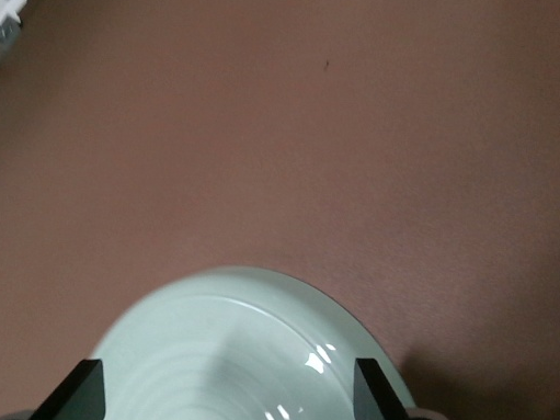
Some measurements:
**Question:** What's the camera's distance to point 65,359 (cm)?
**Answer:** 24.2 cm

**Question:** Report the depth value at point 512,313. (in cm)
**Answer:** 15.7 cm

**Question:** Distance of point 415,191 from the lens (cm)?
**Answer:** 18.1 cm

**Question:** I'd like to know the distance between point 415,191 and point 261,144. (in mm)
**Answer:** 81 mm

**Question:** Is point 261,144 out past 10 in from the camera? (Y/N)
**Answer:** N

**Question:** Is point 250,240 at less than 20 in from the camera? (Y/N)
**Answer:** Y

